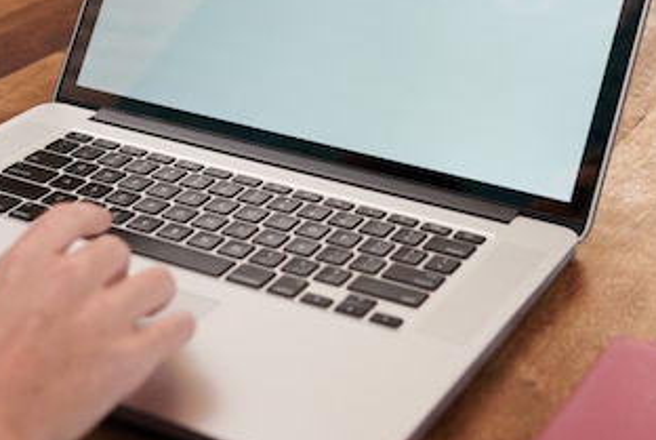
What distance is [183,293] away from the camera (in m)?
0.76

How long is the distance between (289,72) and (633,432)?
377mm

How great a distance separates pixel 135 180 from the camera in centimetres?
88

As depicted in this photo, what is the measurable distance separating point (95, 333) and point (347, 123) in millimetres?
281

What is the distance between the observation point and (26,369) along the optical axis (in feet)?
2.05

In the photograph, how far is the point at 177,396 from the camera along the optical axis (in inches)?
26.7

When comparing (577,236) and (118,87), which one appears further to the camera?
(118,87)

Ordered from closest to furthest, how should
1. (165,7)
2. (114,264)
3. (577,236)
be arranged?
1. (114,264)
2. (577,236)
3. (165,7)

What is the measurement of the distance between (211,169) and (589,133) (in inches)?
9.4

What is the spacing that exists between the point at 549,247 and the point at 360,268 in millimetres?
114

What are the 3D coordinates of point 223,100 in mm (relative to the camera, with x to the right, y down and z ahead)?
(-69, -80, 925)

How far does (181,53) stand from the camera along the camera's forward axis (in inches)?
37.2

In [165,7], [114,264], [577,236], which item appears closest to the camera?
[114,264]

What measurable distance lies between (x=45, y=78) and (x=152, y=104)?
0.59 feet

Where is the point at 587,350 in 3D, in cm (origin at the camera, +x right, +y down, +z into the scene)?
(14, 7, 76)

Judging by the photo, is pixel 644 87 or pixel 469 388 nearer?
pixel 469 388

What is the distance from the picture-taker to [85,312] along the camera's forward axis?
0.66m

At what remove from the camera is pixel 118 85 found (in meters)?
0.96

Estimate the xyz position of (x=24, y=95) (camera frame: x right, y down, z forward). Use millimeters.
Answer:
(-231, -94, 1062)

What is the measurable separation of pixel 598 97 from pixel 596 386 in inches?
8.6

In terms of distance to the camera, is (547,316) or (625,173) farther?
(625,173)

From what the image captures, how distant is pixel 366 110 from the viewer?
0.88 m

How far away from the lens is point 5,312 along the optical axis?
65cm
